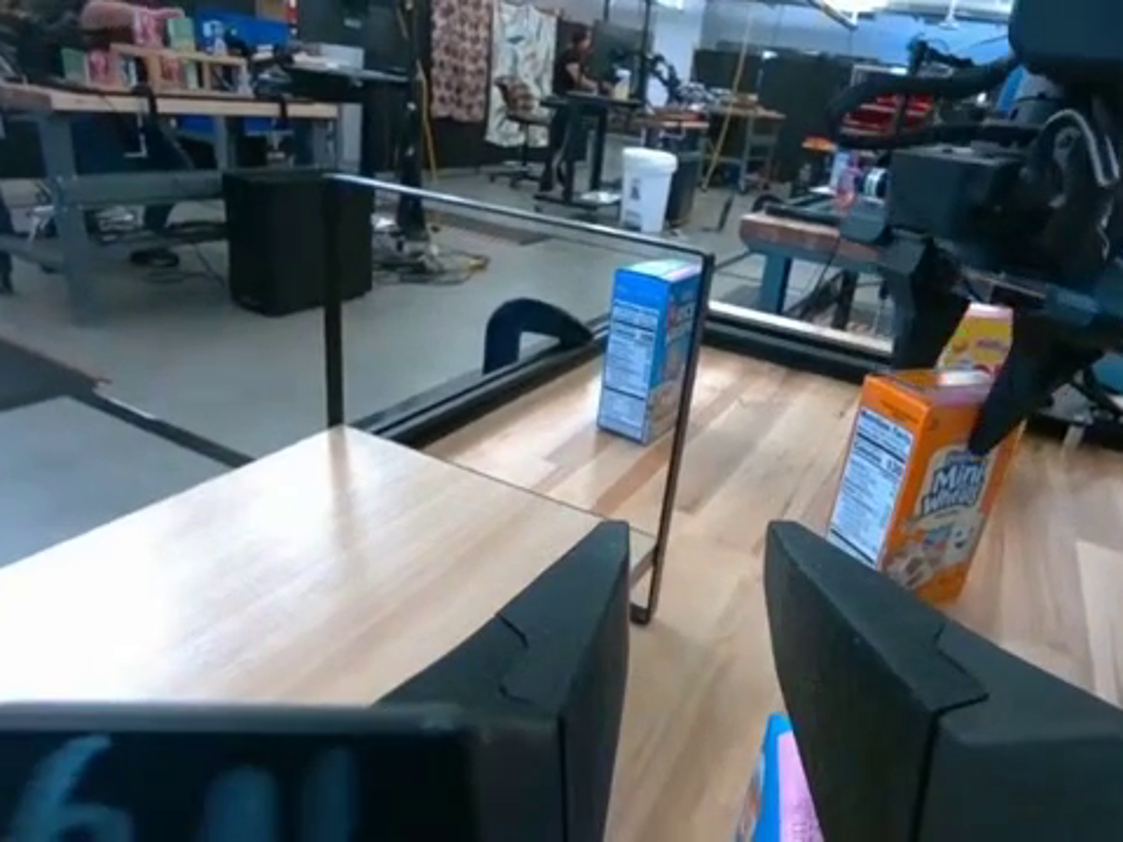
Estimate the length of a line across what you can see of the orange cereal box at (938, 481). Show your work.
Physical span: about 8.3 cm
Opposite edges: (847, 458), (992, 496)
Span in pixels = sqrt((992 - 847)^2 + (496 - 458)^2) = 150 px
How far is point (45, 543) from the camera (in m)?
1.710
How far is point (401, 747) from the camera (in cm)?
3.5
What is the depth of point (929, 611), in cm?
7.7
